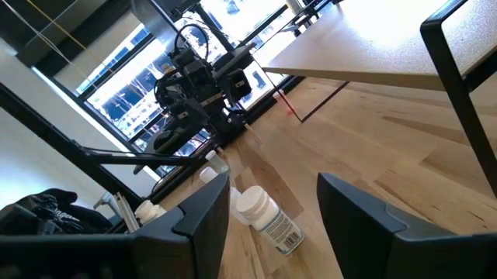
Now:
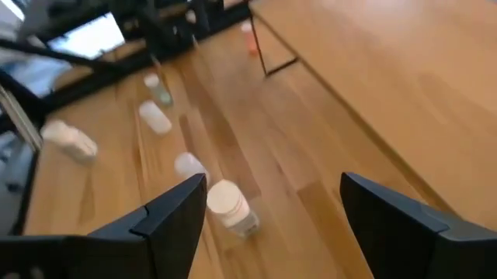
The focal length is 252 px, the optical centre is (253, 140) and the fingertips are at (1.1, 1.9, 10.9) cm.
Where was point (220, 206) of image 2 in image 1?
[244, 205]
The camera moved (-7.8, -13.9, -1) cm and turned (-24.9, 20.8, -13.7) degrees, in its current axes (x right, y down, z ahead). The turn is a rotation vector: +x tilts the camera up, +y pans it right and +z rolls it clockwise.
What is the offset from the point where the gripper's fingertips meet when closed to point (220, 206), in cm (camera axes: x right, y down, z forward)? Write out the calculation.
Same point in image 1: (244, 205)
Lens distortion: small
With the camera's turn undone = (244, 205) rotated by (24.9, -20.8, 13.7) degrees = (144, 78)
Shift in y = 78 - 206 = -128 px
Pixels from centre = 78 - 140 = -62 px
Depth = (focal length · move down - pixels from centre · move ahead) / shift = (252 · (-13.9) - (-62) · (-1)) / (-128) = (-3502.8 - 62) / (-128) = -3564.8 / (-128) = 27.9 cm
Right of the camera = (x - centre x) · depth / focal length = (220 - 253) · 27.9 / 252 = -3.7 cm
Down from the camera = (y - centre y) · depth / focal length = (206 - 140) · 27.9 / 252 = 7.3 cm
Offset = (right, down, depth) - fingertips = (-3.7, 7.3, 27.9) - (1.1, 1.9, 10.9) = (-4.8, 5.4, 17.0) cm
Would the fingertips close on that exact spot? no
